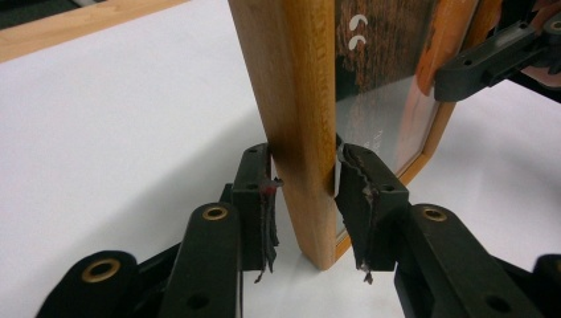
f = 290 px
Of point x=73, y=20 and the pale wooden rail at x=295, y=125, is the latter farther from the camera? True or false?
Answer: false
